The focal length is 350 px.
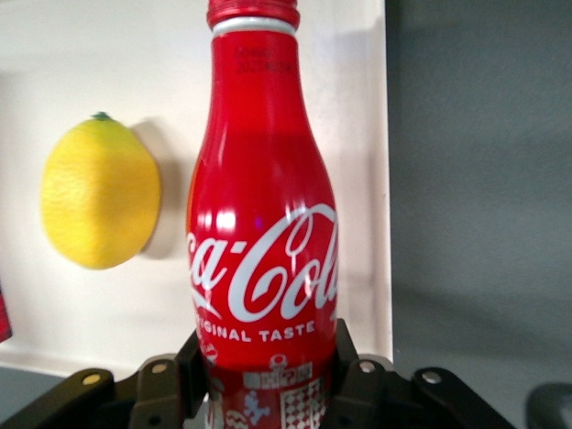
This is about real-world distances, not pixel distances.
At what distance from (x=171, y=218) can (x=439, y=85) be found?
16.1 centimetres

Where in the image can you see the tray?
(131,66)

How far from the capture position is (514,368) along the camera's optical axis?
0.178 meters

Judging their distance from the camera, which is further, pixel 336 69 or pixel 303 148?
pixel 336 69

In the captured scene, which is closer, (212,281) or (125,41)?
(212,281)

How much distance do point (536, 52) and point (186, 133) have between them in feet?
0.558

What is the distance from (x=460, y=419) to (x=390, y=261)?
4.11 inches

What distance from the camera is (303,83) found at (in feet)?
0.569

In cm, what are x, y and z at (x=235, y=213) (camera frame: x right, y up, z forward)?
(-1.4, 0.0, 9.9)

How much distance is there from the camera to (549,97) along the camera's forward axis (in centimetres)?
14.6

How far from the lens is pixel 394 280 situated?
0.607 feet

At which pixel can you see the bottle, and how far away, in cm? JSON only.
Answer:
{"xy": [264, 224], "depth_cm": 9.9}

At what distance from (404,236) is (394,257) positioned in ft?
0.040

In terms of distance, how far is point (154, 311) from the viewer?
23.7cm

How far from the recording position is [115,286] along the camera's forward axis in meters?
0.241

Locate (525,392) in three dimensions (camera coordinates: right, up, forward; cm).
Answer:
(12.4, -9.2, 17.9)

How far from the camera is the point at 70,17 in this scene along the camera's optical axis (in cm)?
20.1

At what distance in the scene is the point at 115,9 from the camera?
192 millimetres

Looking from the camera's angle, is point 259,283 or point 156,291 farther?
point 156,291
